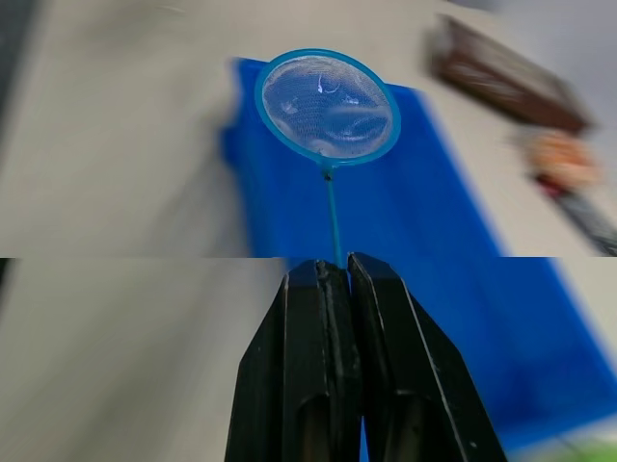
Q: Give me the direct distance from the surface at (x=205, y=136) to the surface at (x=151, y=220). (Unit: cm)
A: approximately 8.9 centimetres
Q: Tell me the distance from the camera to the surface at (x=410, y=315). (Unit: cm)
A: approximately 6.7 centimetres
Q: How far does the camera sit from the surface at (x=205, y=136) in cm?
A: approximately 30.9 centimetres
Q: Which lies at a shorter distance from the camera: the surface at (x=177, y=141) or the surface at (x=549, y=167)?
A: the surface at (x=177, y=141)
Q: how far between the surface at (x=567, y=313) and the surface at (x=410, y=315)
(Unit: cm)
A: approximately 26.2 centimetres
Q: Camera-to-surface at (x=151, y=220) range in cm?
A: approximately 25.9 centimetres
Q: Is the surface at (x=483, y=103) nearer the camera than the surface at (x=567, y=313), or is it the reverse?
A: the surface at (x=567, y=313)
